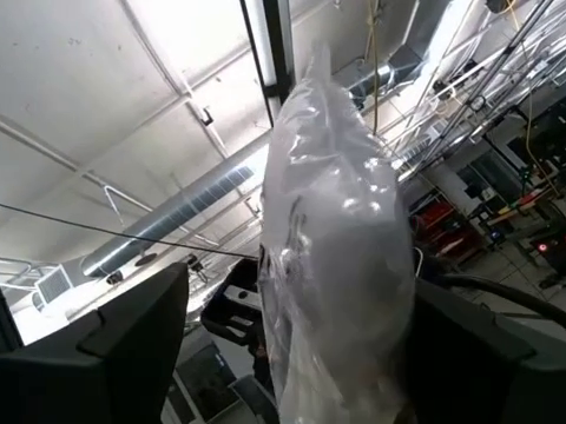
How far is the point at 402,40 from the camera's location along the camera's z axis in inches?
161.80

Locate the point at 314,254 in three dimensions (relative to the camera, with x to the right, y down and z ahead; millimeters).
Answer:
(6, 8, 76)

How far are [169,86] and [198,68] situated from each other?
25.0cm

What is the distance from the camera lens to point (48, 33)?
188.6 cm

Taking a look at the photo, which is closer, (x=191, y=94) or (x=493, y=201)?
(x=191, y=94)

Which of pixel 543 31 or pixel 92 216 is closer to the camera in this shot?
pixel 92 216

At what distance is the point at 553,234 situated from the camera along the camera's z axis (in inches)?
167.42

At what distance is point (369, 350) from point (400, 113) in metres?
5.124

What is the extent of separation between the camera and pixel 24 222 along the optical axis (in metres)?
2.917

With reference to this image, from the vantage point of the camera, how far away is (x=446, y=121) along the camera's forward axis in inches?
204.36

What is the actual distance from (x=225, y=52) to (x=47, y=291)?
2690 mm

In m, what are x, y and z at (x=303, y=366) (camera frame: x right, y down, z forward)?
(0.004, 0.034, 0.084)

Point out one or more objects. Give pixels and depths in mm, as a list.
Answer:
- bag (341,236): 74 mm

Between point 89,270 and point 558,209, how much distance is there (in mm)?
4905

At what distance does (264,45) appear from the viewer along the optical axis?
213.7 centimetres

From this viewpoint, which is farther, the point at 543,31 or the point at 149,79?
the point at 543,31

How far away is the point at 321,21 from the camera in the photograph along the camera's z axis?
311.9 cm

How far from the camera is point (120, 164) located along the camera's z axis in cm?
309.3
